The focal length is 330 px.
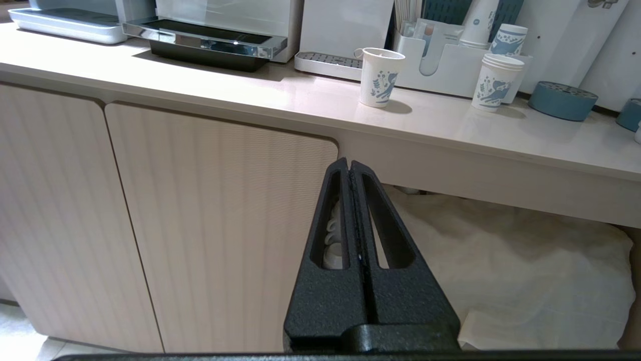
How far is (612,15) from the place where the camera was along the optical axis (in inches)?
27.51

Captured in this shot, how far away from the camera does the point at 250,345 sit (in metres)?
0.90

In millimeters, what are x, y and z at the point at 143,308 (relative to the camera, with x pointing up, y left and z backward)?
(-330, 470, -869)

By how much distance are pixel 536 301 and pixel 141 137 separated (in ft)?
3.07

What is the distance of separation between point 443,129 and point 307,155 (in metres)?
0.23

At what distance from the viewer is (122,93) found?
1.810 feet

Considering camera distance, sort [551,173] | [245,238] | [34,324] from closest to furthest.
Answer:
[551,173] → [245,238] → [34,324]

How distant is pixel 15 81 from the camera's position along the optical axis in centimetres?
55.9

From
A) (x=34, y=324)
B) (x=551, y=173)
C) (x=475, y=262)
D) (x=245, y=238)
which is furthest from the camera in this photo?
(x=34, y=324)

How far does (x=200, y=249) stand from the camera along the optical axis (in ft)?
2.36

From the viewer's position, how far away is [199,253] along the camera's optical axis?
0.72 m

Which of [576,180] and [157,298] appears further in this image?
[157,298]

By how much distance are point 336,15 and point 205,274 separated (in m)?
0.65

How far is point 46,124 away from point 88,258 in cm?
35.5

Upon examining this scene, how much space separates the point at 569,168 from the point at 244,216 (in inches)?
22.45

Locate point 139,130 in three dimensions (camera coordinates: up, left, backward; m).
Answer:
(0.093, 0.313, -0.570)

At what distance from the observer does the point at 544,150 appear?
54.0 centimetres

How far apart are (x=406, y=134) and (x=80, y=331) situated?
111.0cm

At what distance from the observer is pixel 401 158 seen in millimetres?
551

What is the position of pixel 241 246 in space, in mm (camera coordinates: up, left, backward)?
(-133, 167, -697)

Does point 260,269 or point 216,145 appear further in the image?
point 260,269

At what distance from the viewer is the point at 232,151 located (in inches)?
22.55

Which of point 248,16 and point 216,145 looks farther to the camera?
point 248,16
